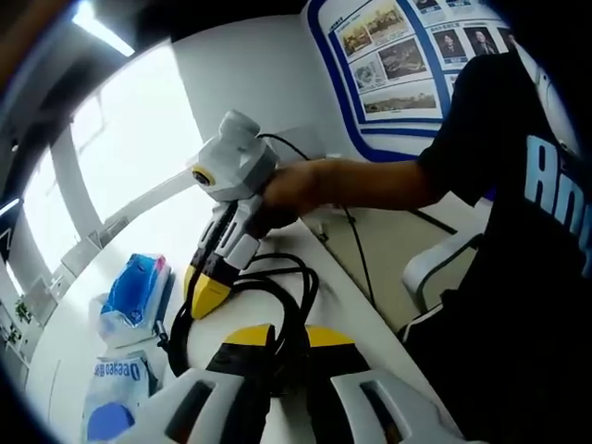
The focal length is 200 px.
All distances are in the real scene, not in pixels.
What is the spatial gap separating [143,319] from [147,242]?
424 mm

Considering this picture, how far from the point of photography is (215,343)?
0.140m

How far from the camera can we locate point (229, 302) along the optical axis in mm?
179

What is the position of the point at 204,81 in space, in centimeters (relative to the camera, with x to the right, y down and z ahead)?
(-93.7, -163.8, 144.9)

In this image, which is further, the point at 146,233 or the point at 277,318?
the point at 146,233

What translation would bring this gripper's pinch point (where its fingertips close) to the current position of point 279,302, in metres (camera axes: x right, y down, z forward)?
(-0.009, 0.008, 0.040)

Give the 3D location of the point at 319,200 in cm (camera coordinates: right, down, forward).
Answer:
(3.0, -4.0, 21.8)

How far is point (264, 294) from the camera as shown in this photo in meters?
0.178

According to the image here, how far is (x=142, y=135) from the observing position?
1.523 meters

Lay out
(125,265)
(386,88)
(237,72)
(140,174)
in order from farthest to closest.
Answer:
(140,174), (237,72), (386,88), (125,265)

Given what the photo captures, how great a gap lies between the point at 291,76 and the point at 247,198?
2.203 metres

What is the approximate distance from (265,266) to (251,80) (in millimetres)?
2182

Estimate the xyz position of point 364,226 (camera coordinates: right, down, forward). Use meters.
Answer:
(0.625, -0.082, 1.625)

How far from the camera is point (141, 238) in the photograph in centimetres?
55.1

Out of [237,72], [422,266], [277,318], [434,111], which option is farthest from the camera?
[237,72]

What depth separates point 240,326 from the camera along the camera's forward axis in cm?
15.1

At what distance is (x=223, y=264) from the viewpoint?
168 mm

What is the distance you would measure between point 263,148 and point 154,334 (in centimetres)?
23.4

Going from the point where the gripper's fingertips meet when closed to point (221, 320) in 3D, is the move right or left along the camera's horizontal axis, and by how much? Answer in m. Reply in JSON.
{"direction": "left", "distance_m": 0.064}

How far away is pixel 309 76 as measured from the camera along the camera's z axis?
1.624 m

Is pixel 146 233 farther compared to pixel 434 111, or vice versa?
pixel 434 111

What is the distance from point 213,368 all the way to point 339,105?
7.489ft

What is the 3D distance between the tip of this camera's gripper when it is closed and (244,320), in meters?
0.056

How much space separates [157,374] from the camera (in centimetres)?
11.3

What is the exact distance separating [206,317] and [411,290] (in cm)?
39.0

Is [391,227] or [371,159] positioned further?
[371,159]

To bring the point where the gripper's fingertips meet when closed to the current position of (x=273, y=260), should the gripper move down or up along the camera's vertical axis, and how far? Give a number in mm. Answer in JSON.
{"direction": "up", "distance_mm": 22}
